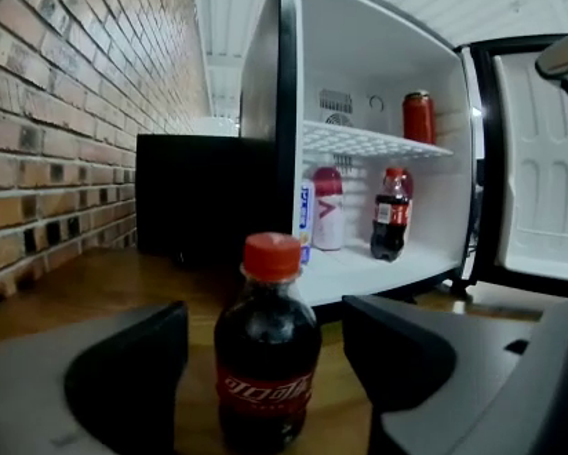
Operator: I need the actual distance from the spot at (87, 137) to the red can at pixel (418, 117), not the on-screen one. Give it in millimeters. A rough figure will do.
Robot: 737 millimetres
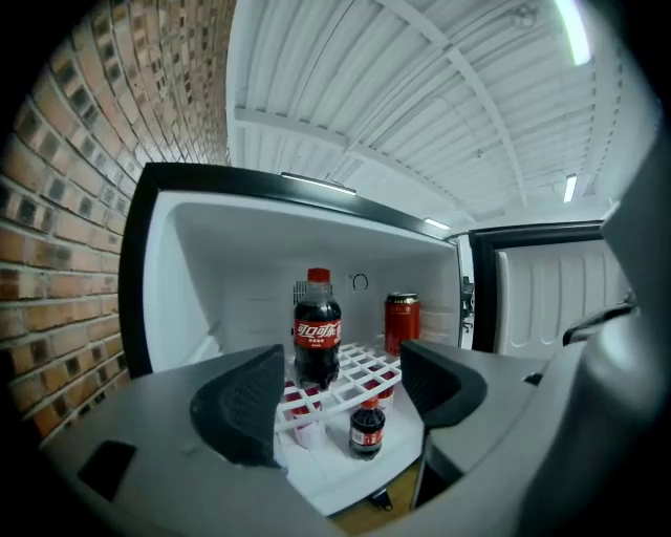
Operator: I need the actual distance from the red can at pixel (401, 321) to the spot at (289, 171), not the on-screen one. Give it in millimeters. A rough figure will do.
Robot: 2556 millimetres
